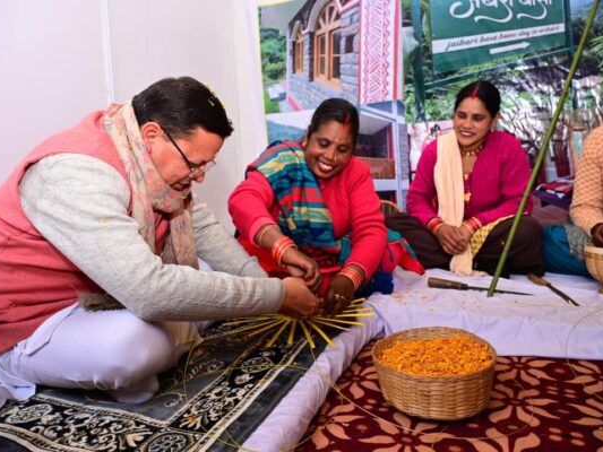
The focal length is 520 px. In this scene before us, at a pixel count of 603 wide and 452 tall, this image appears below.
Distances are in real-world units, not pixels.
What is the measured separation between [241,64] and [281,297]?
342 centimetres

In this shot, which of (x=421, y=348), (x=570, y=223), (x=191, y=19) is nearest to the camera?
(x=421, y=348)

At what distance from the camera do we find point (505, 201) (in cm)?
346

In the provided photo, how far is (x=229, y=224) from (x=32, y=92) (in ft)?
6.96

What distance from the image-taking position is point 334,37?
14.5 ft

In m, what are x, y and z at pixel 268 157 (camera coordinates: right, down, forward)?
(-0.17, -0.35, 2.67)

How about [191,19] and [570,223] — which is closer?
[570,223]

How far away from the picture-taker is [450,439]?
5.22 ft

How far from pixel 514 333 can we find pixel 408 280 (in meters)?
0.90

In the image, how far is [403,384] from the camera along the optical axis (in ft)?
5.37

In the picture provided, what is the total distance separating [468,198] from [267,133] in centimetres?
200

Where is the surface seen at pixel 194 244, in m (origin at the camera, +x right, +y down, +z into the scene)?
(-0.41, 0.07, 2.01)

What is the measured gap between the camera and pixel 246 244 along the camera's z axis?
276cm

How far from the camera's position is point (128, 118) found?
1649 mm

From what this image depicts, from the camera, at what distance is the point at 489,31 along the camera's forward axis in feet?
12.9

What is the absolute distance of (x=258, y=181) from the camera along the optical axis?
104 inches

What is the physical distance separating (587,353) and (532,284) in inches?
34.8

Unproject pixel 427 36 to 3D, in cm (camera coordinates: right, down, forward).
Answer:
(98, -147, 409)

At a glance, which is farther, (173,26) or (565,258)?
(173,26)

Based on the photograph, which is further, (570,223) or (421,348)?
(570,223)

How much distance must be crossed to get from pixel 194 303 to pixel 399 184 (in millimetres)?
3093

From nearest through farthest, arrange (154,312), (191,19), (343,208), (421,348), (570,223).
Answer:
1. (154,312)
2. (421,348)
3. (343,208)
4. (570,223)
5. (191,19)

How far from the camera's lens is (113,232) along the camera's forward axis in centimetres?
145
